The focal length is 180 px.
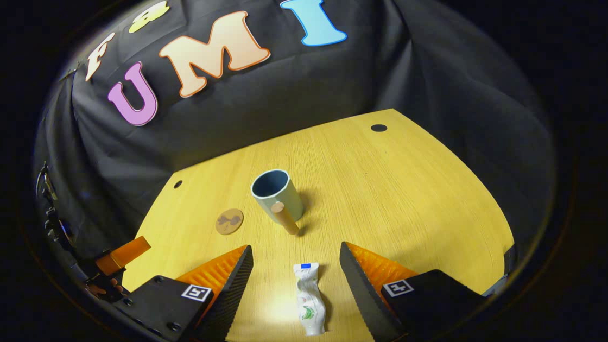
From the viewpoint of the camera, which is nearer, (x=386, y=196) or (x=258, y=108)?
(x=386, y=196)

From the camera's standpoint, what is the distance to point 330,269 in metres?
0.210

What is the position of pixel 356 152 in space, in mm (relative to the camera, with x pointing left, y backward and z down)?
(-134, -428, -52)

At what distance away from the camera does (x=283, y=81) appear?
52.8 cm

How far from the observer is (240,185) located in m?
0.439

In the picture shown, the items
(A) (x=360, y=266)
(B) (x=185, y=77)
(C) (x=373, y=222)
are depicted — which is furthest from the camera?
(B) (x=185, y=77)

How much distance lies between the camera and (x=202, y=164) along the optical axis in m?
0.641

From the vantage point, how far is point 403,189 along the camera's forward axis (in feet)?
0.944

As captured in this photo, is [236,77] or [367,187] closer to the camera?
[367,187]

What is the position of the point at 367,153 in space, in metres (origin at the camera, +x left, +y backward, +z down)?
(-0.158, -0.413, -0.050)

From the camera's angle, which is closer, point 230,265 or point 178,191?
point 230,265

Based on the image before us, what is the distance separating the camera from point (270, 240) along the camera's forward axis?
0.910 feet

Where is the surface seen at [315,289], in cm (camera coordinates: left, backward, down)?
(-1.7, -17.8, 17.2)

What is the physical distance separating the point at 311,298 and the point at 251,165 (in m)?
0.446

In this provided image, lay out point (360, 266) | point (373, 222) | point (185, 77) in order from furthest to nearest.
point (185, 77) > point (373, 222) > point (360, 266)

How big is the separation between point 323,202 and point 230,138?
485 millimetres

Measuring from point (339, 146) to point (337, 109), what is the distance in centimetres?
22.8

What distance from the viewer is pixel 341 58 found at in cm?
48.8

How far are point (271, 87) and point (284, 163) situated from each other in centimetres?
31.6

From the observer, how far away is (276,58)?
478 mm

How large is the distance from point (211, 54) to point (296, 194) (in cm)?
61.7

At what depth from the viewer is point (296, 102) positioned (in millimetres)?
578

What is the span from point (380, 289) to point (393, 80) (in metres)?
0.732
